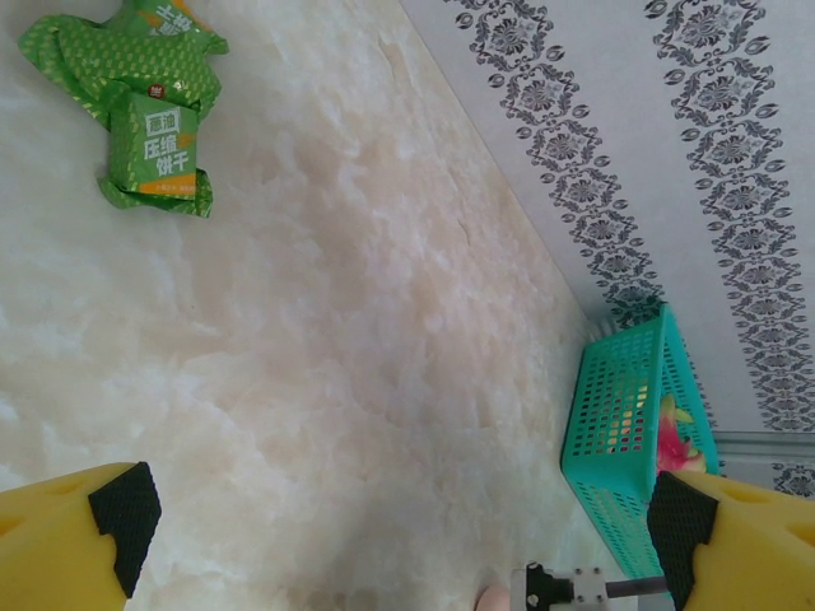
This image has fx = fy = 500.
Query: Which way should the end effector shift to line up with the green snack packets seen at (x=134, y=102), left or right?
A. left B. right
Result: A.
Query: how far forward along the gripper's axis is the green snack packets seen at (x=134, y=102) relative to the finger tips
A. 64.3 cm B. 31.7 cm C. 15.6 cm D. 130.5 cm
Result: C.
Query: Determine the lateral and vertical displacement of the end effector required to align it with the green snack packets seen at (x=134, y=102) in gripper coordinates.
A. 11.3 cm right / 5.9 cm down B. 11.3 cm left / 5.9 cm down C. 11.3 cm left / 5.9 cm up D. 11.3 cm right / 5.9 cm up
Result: C.
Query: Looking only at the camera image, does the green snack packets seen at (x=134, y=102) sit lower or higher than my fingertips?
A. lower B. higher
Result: B.
